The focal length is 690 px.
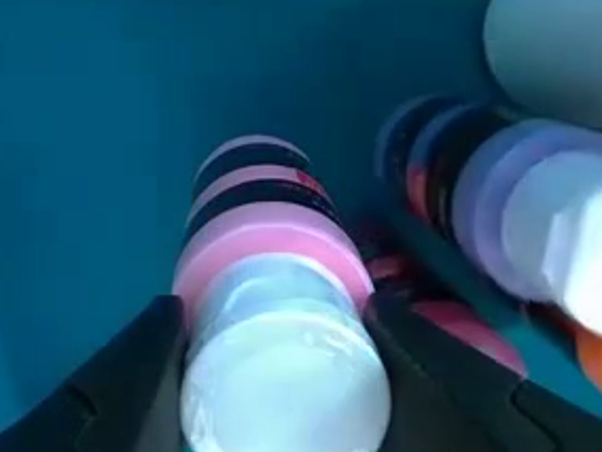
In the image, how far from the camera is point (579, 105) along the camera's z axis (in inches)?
6.40

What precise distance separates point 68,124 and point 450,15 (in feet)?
0.366

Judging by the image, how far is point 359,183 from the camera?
205mm

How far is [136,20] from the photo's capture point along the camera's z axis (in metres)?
0.186

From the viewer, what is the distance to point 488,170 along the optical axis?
13.3cm

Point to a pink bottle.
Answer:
(272, 329)

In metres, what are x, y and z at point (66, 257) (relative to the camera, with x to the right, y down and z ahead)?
(-0.070, 0.009, 0.200)

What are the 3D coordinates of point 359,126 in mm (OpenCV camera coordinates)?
(16, -29, 201)

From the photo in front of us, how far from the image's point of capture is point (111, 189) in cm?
19.7

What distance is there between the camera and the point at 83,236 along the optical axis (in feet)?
0.653

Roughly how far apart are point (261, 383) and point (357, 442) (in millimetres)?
15

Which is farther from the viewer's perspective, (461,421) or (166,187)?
(166,187)

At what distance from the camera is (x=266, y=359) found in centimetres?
8.4

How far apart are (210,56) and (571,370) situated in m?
0.133

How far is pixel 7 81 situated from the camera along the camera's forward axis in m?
0.186

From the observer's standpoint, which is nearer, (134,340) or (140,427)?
(140,427)

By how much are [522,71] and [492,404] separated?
12.9 cm
